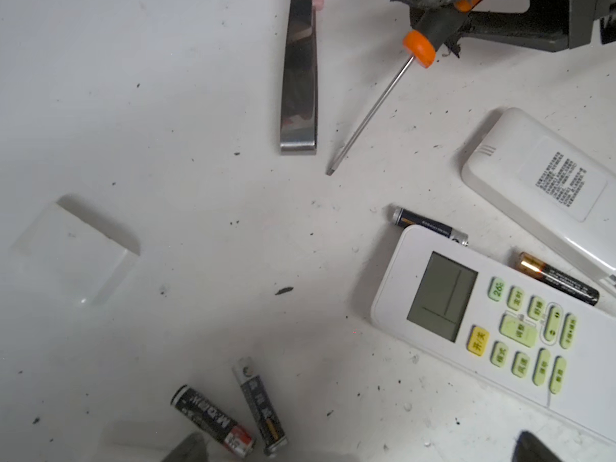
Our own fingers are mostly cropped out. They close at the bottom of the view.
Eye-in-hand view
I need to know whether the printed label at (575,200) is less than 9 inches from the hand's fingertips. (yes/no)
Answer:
Yes
